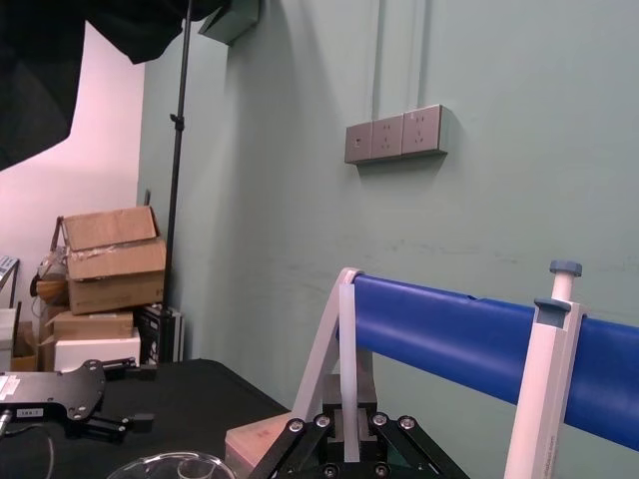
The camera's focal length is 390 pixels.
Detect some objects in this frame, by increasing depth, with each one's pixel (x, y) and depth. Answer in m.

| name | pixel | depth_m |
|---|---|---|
| blue plastic roll | [479, 344] | 0.293 |
| wall power socket | [423, 132] | 0.756 |
| black softbox | [42, 41] | 1.119 |
| white box | [7, 316] | 1.279 |
| white box | [70, 355] | 1.521 |
| brown cardboard box | [118, 324] | 1.634 |
| brown cardboard box | [116, 258] | 1.677 |
| brown cardboard box | [24, 352] | 1.989 |

